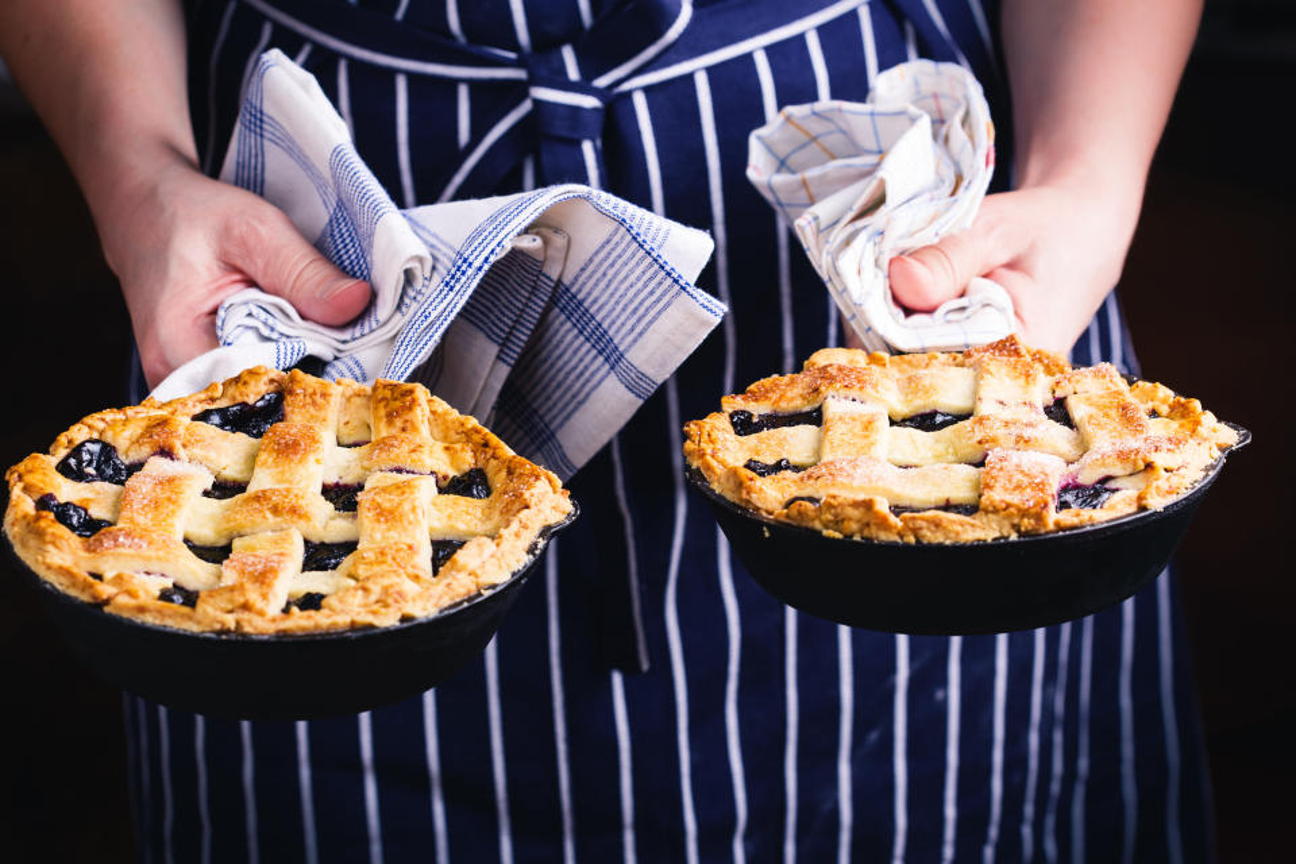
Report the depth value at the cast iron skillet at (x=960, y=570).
649 millimeters

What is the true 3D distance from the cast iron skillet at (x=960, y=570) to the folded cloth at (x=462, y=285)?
225 millimeters

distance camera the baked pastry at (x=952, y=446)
707 millimeters

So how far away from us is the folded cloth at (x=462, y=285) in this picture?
723 millimeters

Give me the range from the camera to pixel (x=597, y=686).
899 millimeters

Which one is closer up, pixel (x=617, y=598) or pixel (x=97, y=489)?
pixel (x=97, y=489)

